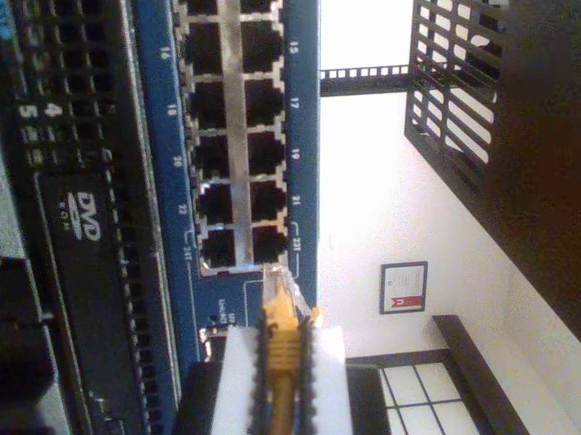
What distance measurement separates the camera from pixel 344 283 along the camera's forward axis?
129.93 inches

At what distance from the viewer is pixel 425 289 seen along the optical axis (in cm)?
342.9

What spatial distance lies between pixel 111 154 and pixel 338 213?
2908mm

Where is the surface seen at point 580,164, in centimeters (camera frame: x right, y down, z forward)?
(14.4, -2.6, 30.6)

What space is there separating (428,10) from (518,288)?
3.29 m

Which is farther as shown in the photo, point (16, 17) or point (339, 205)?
point (339, 205)

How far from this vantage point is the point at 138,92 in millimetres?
142

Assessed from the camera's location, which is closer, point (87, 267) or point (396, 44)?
point (87, 267)

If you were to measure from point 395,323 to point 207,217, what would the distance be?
11.365 ft

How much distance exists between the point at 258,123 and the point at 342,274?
3133mm

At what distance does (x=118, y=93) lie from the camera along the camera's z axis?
0.455 feet

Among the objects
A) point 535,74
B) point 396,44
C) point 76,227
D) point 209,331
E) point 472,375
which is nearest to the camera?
point 76,227

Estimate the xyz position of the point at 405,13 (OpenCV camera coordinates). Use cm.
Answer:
(47.5, -84.4, 251.9)

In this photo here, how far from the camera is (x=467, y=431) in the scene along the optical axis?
128.44 inches

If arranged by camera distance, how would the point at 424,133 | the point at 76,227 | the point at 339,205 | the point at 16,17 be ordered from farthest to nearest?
the point at 339,205 > the point at 424,133 > the point at 76,227 > the point at 16,17

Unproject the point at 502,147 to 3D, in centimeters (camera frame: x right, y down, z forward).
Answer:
(13.5, -4.5, 38.8)

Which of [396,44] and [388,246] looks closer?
[396,44]

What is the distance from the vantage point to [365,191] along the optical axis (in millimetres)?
3001

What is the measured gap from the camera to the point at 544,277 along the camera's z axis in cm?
34.9

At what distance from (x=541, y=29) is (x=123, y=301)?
0.28m

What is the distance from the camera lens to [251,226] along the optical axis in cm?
17.1

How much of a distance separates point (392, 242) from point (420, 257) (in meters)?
0.21

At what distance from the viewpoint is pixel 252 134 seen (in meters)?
0.16
